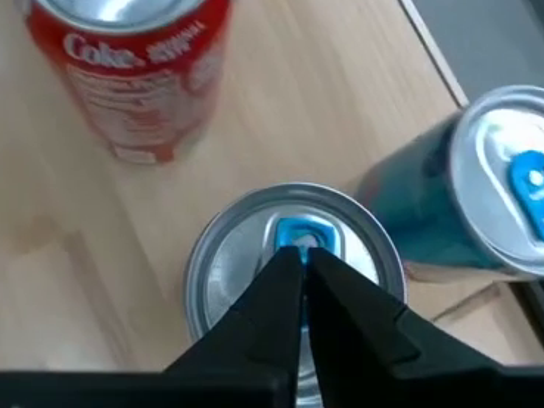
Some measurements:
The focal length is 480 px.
> Tell me how far it is between the spot at [136, 270] and the spot at [516, 19]. Use centimeters.
149 cm
> depth of the spot at [155, 13]
Use centimeters.
12 cm
> Say the depth of the spot at [136, 270]. Use centimeters.
27 cm
> Under 200 cm from the camera, the spot at [516, 12]?
yes
> Looking at this photo, is the spot at [516, 19] or the spot at [86, 198] farther from where the picture was taken?
the spot at [516, 19]
> Taking 6 cm as the threshold, is the spot at [444, 158] beyond it from the camera?
yes
